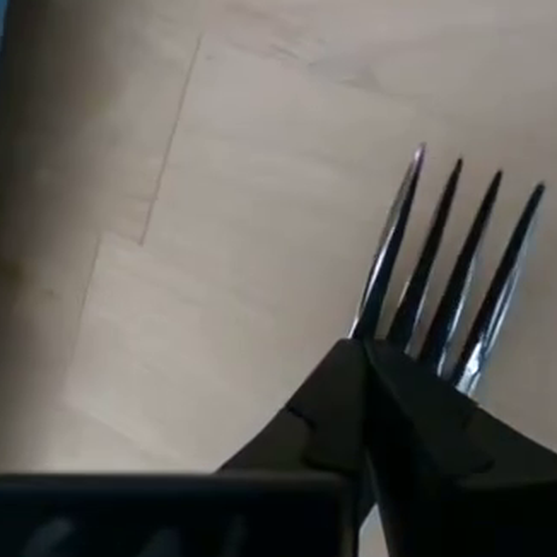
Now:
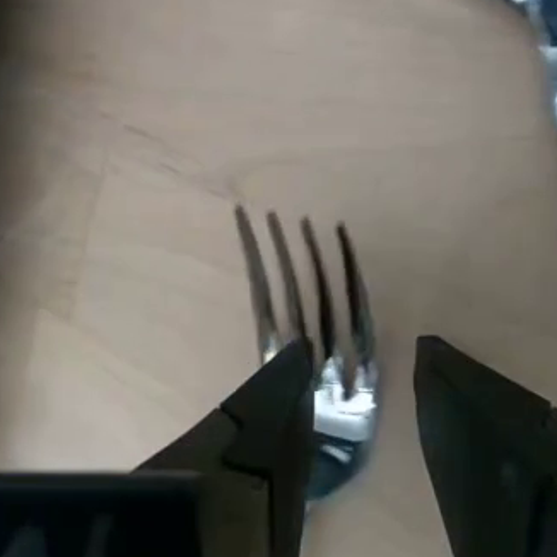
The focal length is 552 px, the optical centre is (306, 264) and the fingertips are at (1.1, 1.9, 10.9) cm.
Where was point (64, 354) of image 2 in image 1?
[131, 284]
